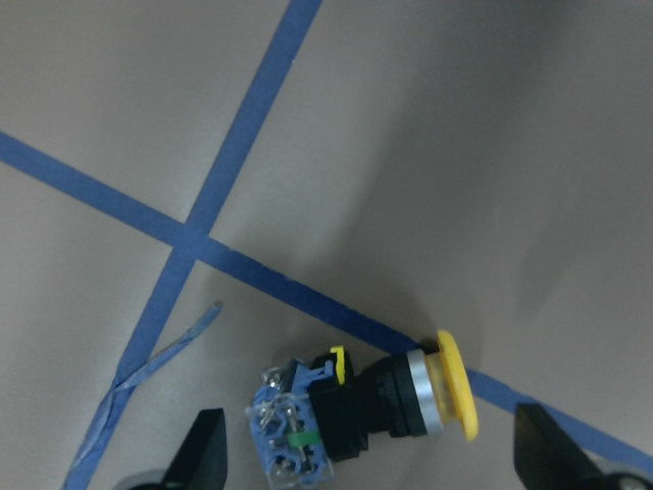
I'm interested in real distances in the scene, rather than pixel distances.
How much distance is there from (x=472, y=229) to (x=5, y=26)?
0.185 m

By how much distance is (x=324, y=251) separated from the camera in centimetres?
18.4

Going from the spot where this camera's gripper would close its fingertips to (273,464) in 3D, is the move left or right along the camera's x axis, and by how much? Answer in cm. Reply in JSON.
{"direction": "left", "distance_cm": 3.2}

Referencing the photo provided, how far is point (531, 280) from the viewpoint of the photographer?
18.7 centimetres

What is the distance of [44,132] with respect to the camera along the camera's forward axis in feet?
0.568

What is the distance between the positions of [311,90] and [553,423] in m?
0.132

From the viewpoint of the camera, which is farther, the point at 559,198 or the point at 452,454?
the point at 452,454

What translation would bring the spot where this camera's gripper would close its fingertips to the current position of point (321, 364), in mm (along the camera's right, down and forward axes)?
(-15, -12, 22)

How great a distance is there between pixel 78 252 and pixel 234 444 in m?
0.100

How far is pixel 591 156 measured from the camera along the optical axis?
0.178 metres

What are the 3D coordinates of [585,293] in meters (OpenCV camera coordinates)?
(0.102, 0.019, 0.188)

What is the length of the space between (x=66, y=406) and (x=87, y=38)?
144mm

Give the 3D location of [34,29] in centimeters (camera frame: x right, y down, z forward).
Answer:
(-10.4, -7.7, 16.6)

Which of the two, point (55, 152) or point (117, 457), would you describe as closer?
point (55, 152)

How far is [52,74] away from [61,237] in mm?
60

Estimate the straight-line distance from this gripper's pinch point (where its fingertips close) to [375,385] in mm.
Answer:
12

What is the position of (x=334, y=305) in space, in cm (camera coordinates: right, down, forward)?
(0.2, 2.3, 18.7)

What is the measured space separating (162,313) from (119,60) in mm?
95

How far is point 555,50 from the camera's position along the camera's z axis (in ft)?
0.559

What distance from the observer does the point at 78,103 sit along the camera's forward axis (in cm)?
17.1

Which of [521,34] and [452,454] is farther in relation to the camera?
[452,454]

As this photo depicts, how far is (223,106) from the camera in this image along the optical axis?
172 millimetres

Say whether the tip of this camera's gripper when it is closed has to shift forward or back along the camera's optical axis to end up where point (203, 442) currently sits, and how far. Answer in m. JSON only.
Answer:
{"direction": "back", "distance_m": 0.036}

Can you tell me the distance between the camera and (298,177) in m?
0.178

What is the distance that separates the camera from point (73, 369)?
191 mm
